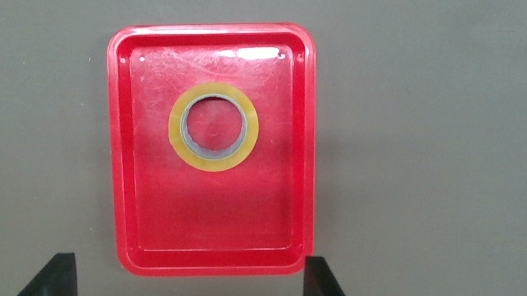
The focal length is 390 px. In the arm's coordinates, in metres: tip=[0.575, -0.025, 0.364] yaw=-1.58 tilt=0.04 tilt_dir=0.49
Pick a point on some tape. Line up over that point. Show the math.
Tape: at (209, 160)
Where the gripper would land: (214, 146)
Offset right in the image ≈ -0.005 m
Offset up in the image ≈ -0.010 m
Image right, in the arm's axes = (cos(yaw), sin(yaw)) = (cos(-1.58), sin(-1.58)) = (-0.009, -1.000)
Image up, in the arm's axes = (-sin(yaw), cos(yaw)) = (1.000, -0.009)
Move = offset right × image right + offset up × image up = -0.005 × (-0.009, -1.000) + (-0.010) × (1.000, -0.009) = (-0.010, 0.005) m
New position = tip + move = (0.575, -0.025) + (-0.010, 0.005) = (0.565, -0.020) m
Distance to move = √((-0.010)² + 0.005²) = 0.011 m
Lined up already (within 0.02 m)? 0.011 < 0.02, so yes
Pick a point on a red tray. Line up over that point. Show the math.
Red tray: at (213, 100)
Where the gripper would land: (214, 146)
Offset right in the image ≈ 0.000 m
Offset up in the image ≈ 0.063 m
Image right, in the arm's axes = (cos(yaw), sin(yaw)) = (cos(-1.58), sin(-1.58)) = (-0.009, -1.000)
Image up, in the arm's axes = (-sin(yaw), cos(yaw)) = (1.000, -0.009)
Move = offset right × image right + offset up × image up = 0.000 × (-0.009, -1.000) + 0.063 × (1.000, -0.009) = (0.063, -0.001) m
New position = tip + move = (0.575, -0.025) + (0.063, -0.001) = (0.638, -0.026) m
Distance to move = √(0.063² + (-0.001)²) = 0.063 m
Lined up already (within 0.02 m)? 0.063 ≥ 0.02, so no
